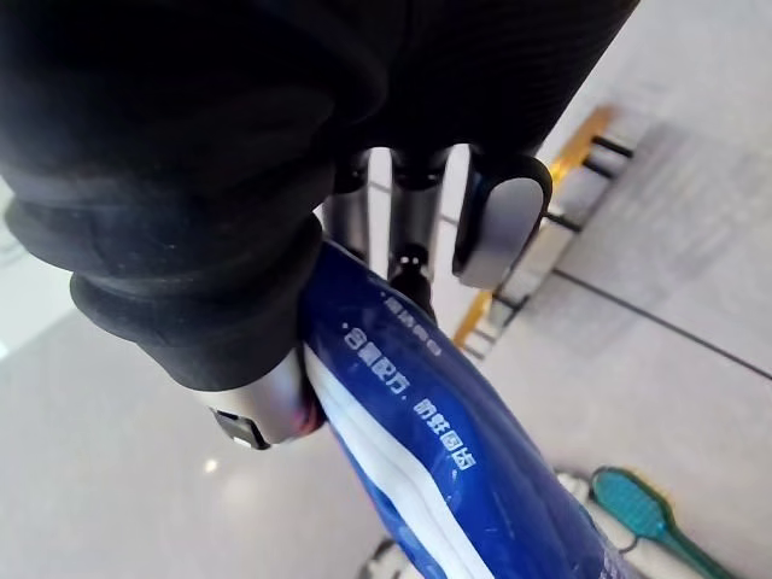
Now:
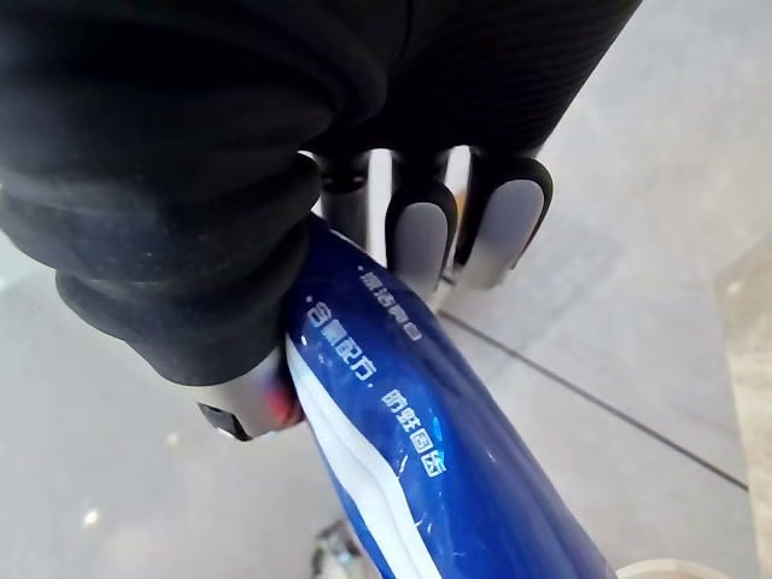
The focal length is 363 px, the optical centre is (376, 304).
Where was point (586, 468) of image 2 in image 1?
[731, 441]
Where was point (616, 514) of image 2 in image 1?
[765, 492]
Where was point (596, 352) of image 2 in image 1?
[756, 307]
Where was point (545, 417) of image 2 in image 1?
[681, 384]
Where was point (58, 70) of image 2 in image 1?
on the gripper
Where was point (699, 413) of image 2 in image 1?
out of view
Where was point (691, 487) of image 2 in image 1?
out of view
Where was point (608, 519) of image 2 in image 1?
[753, 497]
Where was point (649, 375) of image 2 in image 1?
out of view
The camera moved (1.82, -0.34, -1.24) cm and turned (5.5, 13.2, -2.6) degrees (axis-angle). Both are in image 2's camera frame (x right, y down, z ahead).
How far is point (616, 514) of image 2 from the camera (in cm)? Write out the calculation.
Match in image 1: (765, 492)
Lens distortion: too large to triangulate
Estimated depth ≈ 58.4 cm
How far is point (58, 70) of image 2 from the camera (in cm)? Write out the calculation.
Match in image 1: it moves with the camera, so can't triangulate
Estimated depth ≈ 3.7 cm
